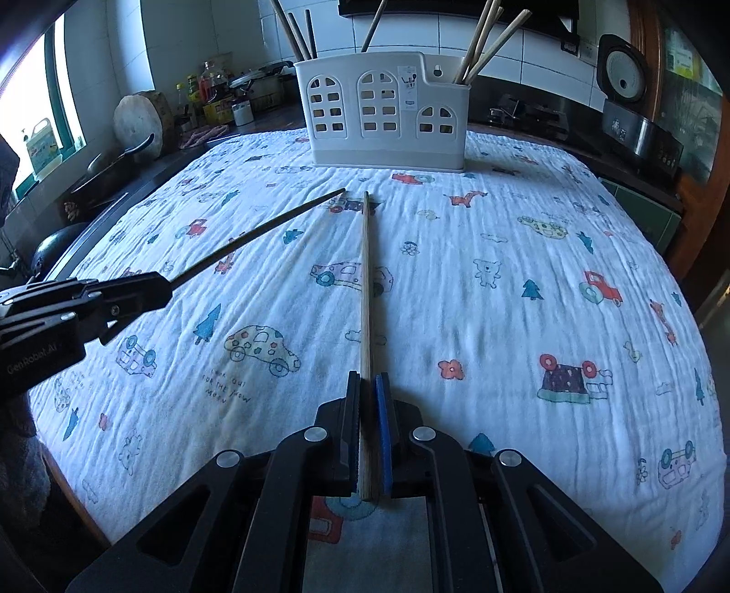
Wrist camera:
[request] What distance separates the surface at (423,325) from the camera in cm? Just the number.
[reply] 15.2
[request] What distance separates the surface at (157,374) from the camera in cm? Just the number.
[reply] 14.2
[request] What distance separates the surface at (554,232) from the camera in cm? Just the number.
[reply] 20.2
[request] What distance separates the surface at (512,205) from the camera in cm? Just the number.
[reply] 23.1
